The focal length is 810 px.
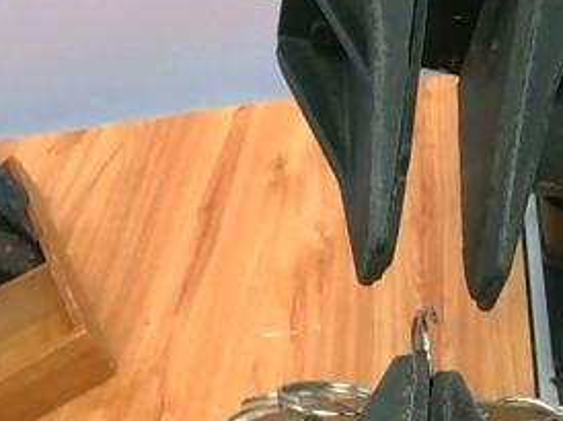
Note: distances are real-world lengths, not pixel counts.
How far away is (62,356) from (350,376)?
192 millimetres

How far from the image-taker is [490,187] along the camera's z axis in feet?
0.49

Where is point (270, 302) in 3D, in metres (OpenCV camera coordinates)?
(-0.007, 0.068, 0.594)

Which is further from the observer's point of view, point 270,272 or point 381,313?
point 270,272

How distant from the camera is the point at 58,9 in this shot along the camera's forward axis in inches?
32.81

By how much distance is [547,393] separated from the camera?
0.47 meters

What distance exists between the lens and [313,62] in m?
0.19

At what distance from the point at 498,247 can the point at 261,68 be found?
2.335 feet

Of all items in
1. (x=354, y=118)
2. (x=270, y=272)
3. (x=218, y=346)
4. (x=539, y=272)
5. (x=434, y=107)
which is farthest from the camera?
(x=434, y=107)

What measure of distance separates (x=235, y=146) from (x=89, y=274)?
17.4cm

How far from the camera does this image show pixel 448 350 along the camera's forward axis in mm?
513

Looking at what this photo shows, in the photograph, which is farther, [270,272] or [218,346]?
[270,272]

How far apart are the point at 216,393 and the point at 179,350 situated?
0.06 metres

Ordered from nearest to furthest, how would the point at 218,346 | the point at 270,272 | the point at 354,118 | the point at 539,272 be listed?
the point at 354,118
the point at 539,272
the point at 218,346
the point at 270,272

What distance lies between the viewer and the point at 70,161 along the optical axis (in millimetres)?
816

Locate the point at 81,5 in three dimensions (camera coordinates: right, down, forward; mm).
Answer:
(-185, -193, 827)

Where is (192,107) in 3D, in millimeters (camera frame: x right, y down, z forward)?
(-89, -106, 886)

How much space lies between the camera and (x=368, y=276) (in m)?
0.14

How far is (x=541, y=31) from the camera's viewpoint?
143 mm

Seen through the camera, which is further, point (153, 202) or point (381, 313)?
point (153, 202)

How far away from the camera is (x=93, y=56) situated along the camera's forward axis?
862mm

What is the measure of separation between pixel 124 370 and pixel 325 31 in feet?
1.46

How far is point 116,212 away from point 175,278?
0.388 ft
